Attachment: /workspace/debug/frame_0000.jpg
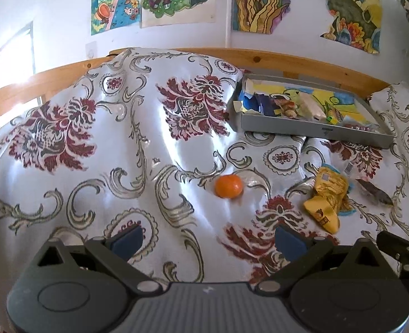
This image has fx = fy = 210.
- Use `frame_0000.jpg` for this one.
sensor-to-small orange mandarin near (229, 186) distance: 11.1 inches.
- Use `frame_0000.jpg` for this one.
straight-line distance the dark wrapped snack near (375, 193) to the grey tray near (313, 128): 6.6 inches.
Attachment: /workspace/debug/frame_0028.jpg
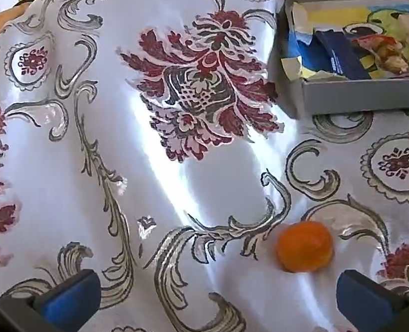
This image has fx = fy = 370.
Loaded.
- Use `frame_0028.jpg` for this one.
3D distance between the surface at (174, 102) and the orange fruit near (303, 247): 6.8 inches.
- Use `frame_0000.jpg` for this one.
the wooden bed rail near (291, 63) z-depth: 20.2 inches.
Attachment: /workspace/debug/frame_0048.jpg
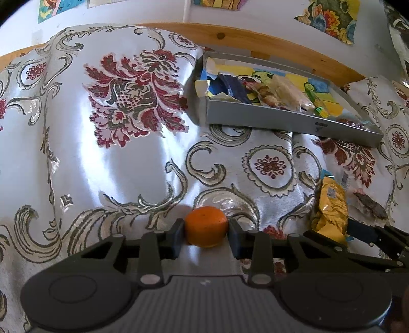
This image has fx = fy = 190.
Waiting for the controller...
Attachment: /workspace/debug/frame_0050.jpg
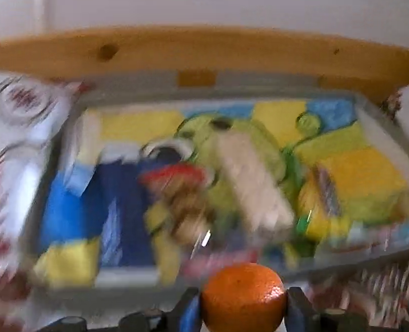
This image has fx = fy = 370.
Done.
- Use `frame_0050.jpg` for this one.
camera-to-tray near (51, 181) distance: 11.9 inches.
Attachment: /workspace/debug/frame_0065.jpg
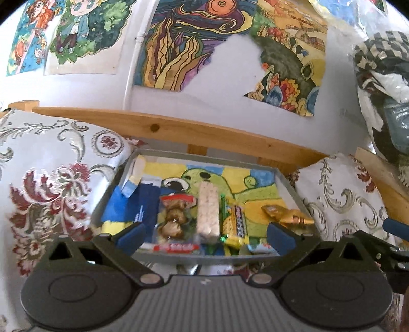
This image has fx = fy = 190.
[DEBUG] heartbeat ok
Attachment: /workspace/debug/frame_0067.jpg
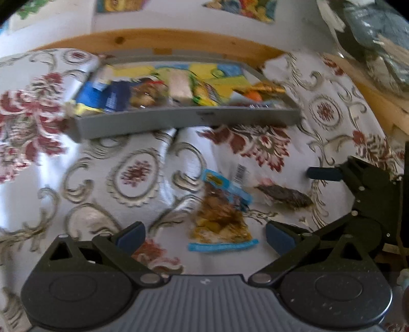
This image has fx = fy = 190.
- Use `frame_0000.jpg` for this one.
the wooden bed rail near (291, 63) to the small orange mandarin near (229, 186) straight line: 18.1 inches.
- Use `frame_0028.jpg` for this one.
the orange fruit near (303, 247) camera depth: 9.2 inches.
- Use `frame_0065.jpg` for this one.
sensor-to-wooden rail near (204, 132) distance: 17.3 inches.
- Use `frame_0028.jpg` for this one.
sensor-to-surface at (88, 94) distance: 11.5 inches.
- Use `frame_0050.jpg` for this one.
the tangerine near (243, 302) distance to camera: 4.9 inches.
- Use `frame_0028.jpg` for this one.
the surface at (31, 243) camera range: 9.3 inches.
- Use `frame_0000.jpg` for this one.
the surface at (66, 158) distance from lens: 9.7 inches.
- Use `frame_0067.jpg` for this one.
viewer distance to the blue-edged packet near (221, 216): 7.8 inches.
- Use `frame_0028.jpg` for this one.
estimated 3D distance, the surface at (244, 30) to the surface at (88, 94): 7.2 inches.
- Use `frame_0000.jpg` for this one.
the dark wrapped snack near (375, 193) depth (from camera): 10.4 inches.
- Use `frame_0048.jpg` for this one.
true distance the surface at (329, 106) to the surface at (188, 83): 12.6 inches.
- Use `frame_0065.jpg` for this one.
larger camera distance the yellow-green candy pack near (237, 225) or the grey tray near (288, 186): The grey tray.
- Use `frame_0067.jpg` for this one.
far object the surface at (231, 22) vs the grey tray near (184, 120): The surface at (231, 22).
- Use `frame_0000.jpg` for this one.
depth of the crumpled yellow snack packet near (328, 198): 10.6 inches.
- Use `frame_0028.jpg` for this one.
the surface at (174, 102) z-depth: 12.9 inches.
